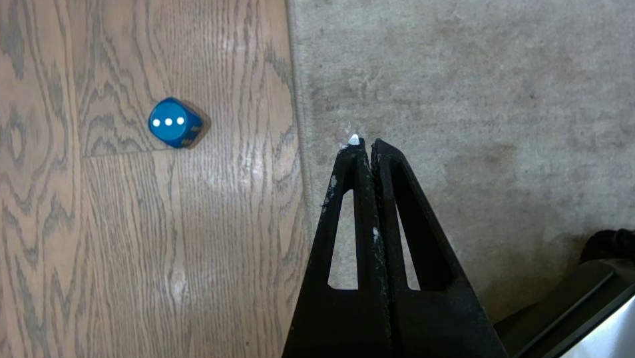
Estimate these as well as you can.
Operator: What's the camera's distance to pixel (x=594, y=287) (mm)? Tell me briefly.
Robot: Looking through the camera, pixel (x=594, y=287) is about 343mm away.
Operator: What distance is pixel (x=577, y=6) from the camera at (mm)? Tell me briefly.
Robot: The photo places pixel (x=577, y=6) at a depth of 542mm.
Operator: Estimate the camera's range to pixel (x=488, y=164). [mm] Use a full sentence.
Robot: Seen from the camera, pixel (x=488, y=164) lies at a depth of 553mm.
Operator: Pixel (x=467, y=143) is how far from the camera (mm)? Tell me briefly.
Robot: From the viewpoint of this photo, pixel (x=467, y=143) is 553mm away.
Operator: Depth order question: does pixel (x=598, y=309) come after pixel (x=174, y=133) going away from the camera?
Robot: no
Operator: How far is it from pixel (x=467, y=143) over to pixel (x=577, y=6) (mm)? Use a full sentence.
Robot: The direct distance between pixel (x=467, y=143) and pixel (x=577, y=6) works out to 226mm.
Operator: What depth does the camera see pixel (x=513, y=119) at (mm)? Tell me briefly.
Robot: The z-distance from the camera to pixel (x=513, y=119) is 550mm.
